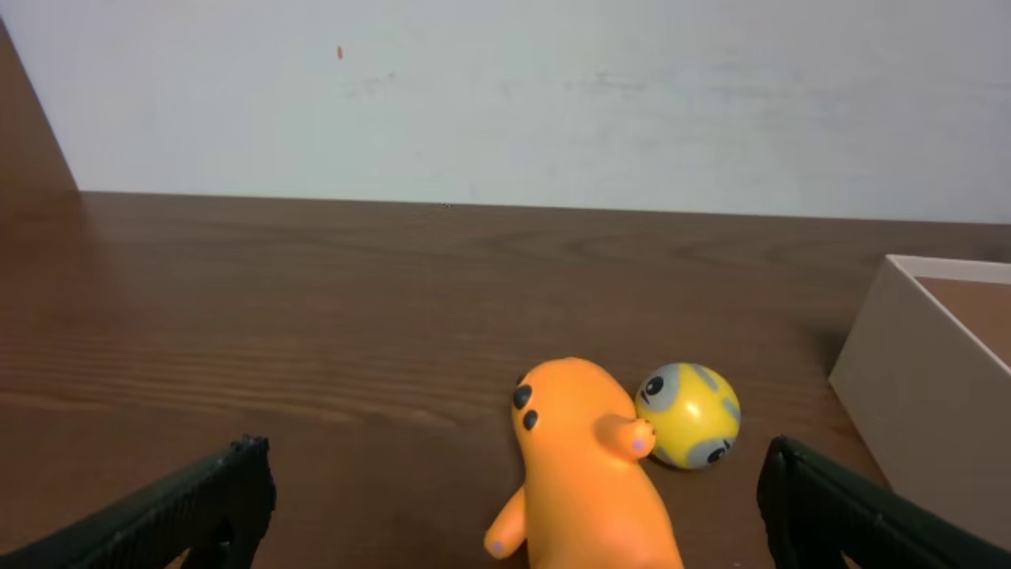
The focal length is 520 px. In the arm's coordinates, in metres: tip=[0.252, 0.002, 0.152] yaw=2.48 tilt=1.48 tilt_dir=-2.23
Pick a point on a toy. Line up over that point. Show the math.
Toy: pixel (686, 397)
Going straight down, the gripper lands: below the picture
Gap right in the picture ~ 0.101 m
Gap up in the picture ~ 0.145 m
Picture right, in the arm's axes = (cos(yaw), sin(yaw)) = (cos(2.48), sin(2.48)) = (-0.789, 0.614)
Picture up, in the arm's axes = (-sin(yaw), cos(yaw)) = (-0.614, -0.789)
Move = gap right * picture right + gap up * picture up = 0.101 * (-0.789, 0.614) + 0.145 * (-0.614, -0.789) = (-0.169, -0.052) m
New position = tip + move = (0.252, 0.002) + (-0.169, -0.052) = (0.083, -0.050) m
Length of the move = sqrt((-0.169)**2 + (-0.052)**2) = 0.177 m
Lined up to begin with (within 0.02 m)? 0.177 >= 0.02, so no
